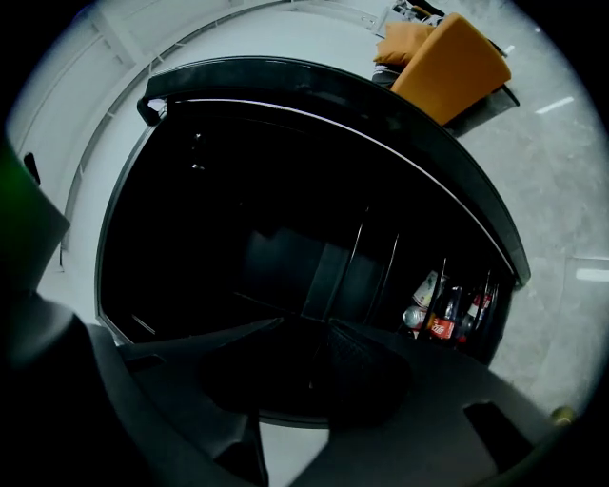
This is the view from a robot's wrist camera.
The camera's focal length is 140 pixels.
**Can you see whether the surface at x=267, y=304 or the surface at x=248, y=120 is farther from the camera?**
The surface at x=267, y=304.

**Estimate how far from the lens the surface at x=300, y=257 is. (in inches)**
16.8 inches.

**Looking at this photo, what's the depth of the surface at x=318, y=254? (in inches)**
17.0 inches.

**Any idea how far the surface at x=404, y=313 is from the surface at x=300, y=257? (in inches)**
14.2 inches.

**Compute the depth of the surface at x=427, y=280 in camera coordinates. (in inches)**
14.3 inches.

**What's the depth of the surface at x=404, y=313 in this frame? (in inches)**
13.8 inches.

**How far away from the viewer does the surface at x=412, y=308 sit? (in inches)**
13.5 inches.

